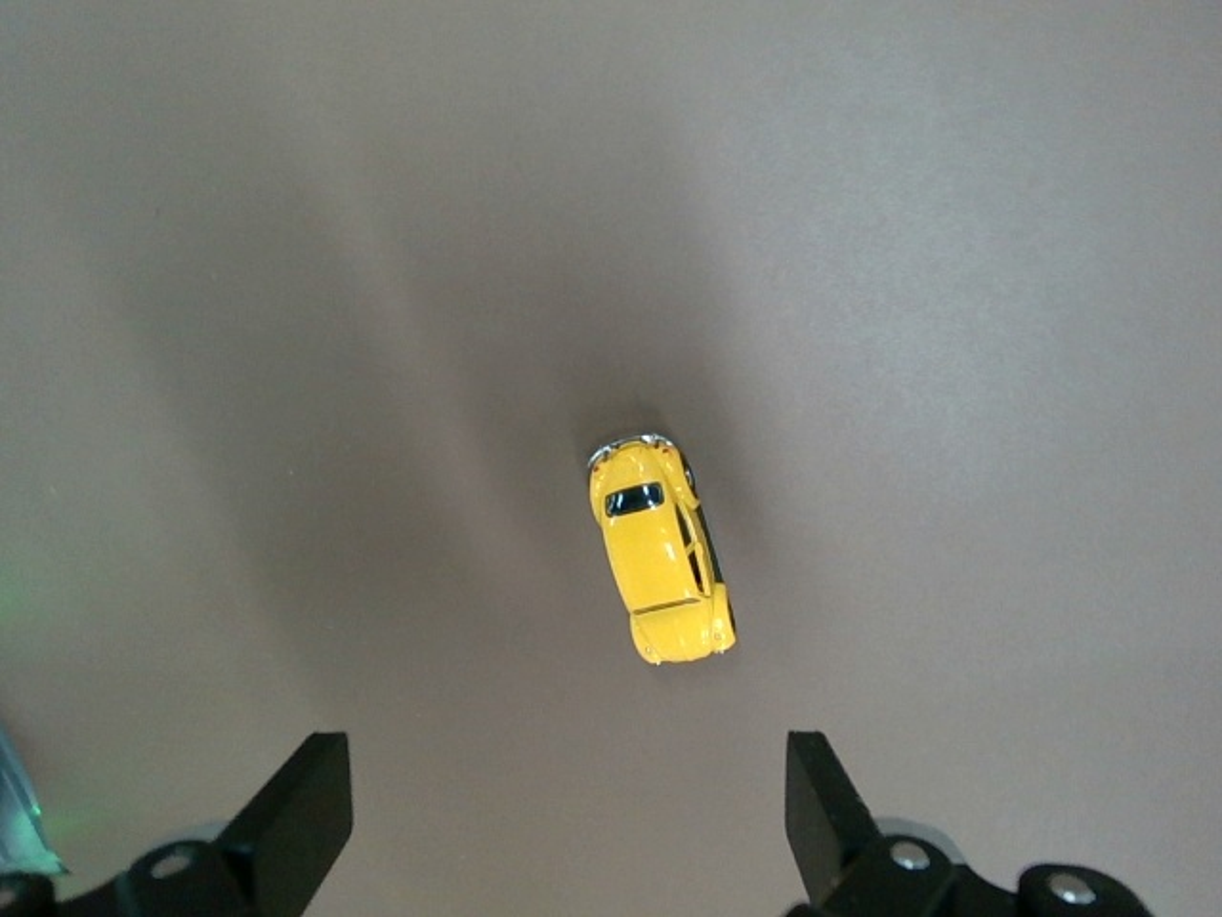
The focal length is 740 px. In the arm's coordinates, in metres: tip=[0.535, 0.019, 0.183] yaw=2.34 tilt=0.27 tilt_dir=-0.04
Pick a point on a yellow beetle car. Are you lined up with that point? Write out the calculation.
Yellow beetle car: pixel (642, 488)
Going straight down, the gripper lands at: (665, 513)
Gap right in the picture ≈ -0.010 m
Gap up in the picture ≈ 0.010 m
Picture right, in the arm's axes = (cos(yaw), sin(yaw)) = (cos(2.34), sin(2.34)) = (-0.696, 0.718)
Picture up, in the arm's axes = (-sin(yaw), cos(yaw)) = (-0.718, -0.696)
Move = gap right * picture right + gap up * picture up = -0.010 * (-0.696, 0.718) + 0.010 * (-0.718, -0.696) = (0.000, -0.014) m
New position = tip + move = (0.535, 0.019) + (0.000, -0.014) = (0.535, 0.005) m
Length of the move = sqrt(0.000^2 + (-0.014)^2) = 0.014 m
Lined up (within 0.02 m)? 0.014 < 0.02, so yes
